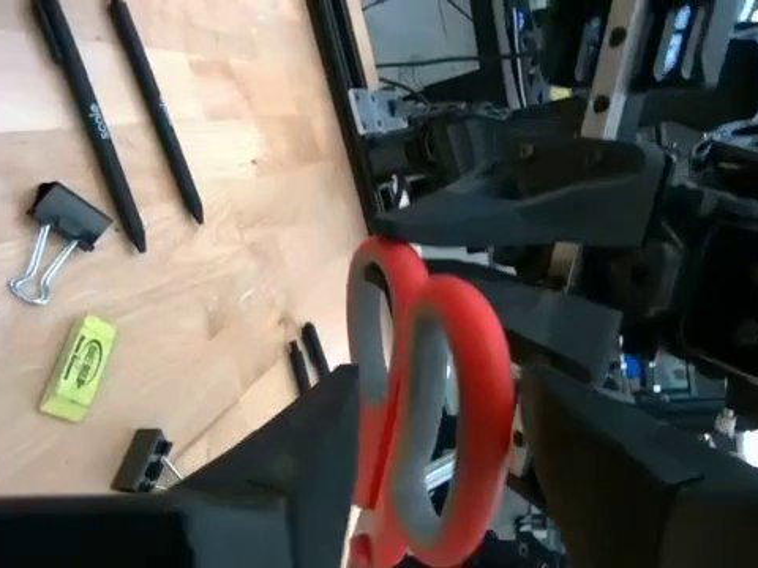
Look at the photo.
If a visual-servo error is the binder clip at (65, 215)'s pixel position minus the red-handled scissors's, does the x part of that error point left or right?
left
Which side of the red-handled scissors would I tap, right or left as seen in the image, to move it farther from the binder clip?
left
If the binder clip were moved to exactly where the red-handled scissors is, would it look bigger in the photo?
yes
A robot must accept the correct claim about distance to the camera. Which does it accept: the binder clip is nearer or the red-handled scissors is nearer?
the red-handled scissors is nearer
